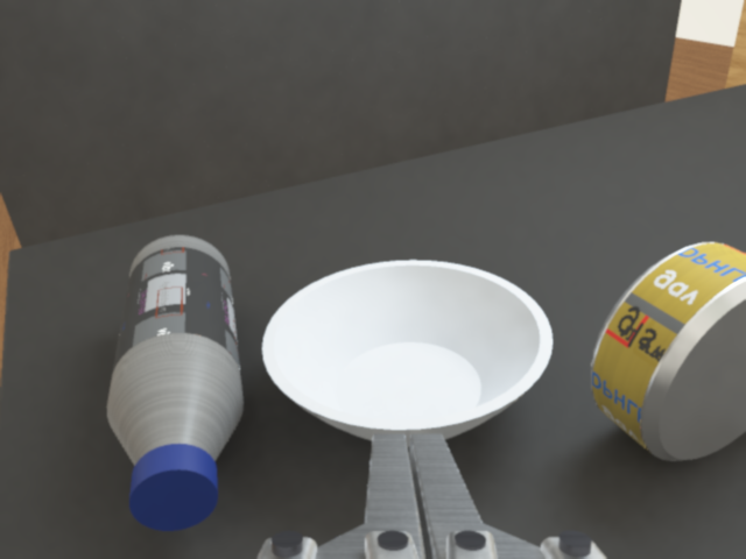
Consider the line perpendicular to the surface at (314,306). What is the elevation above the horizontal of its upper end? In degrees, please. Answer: 33
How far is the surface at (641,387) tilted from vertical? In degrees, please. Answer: 11
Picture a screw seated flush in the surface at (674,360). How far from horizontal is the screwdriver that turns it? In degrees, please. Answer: 22
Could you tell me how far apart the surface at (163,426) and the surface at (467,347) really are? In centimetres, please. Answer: 15
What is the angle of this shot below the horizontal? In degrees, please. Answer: 30
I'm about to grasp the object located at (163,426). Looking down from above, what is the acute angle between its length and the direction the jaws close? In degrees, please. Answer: 77
